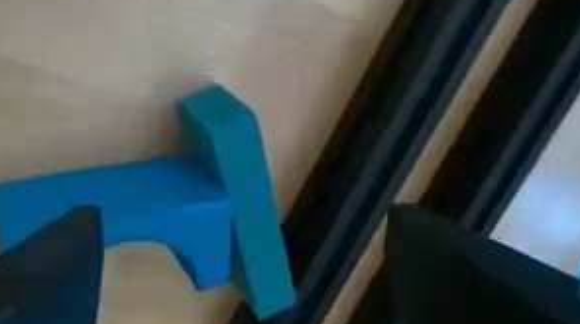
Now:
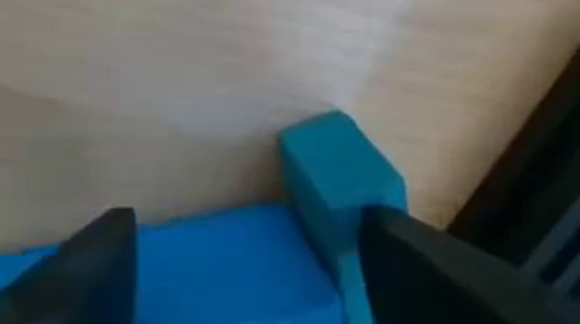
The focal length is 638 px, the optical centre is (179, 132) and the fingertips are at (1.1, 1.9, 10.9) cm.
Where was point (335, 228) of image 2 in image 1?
[220, 156]
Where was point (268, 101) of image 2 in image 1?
[173, 77]
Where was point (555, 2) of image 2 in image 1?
[355, 22]
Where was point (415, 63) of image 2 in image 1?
[268, 58]
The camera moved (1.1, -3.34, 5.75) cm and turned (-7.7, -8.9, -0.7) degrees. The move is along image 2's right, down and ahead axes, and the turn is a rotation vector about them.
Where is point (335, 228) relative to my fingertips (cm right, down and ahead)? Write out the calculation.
Same point in image 1: (220, 156)
Lens distortion: small
Without the rotation = (220, 156) rotated by (7.7, 8.9, 0.7) degrees = (322, 71)
Shift in y = 71 - 228 = -157 px
Pixels from centre = 71 - 132 = -61 px
Depth = (focal length * move down - pixels from centre * move ahead) / shift = (638 * (-3.34) - (-61) * 5.75) / (-157) = (-2130.92 - (-350.75)) / (-157) = -1780.17 / (-157) = 11.3 cm
Right of the camera = (x - centre x) * depth / focal length = (335 - 179) * 11.3 / 638 = 2.8 cm
Down from the camera = (y - centre y) * depth / focal length = (228 - 132) * 11.3 / 638 = 1.7 cm
From the fingertips = (right, down, depth) - fingertips = (2.8, 1.7, 11.3) - (1.1, 1.9, 10.9) = (1.7, -0.2, 0.4) cm
Between the fingers? yes
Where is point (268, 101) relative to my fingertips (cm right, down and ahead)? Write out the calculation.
Same point in image 1: (173, 77)
Lens distortion: small
Without the rotation = (173, 77) rotated by (7.7, 8.9, 0.7) degrees = (275, -12)
Shift in y = -12 - 101 = -113 px
Pixels from centre = -12 - 132 = -144 px
Depth = (focal length * move down - pixels from centre * move ahead) / shift = (638 * (-3.34) - (-144) * 5.75) / (-113) = (-2130.92 - (-828)) / (-113) = -1302.92 / (-113) = 11.5 cm
Right of the camera = (x - centre x) * depth / focal length = (268 - 179) * 11.5 / 638 = 1.6 cm
Down from the camera = (y - centre y) * depth / focal length = (101 - 132) * 11.5 / 638 = -0.6 cm
From the fingertips = (right, down, depth) - fingertips = (1.6, -0.6, 11.5) - (1.1, 1.9, 10.9) = (0.5, -2.5, 0.6) cm
Between the fingers? no
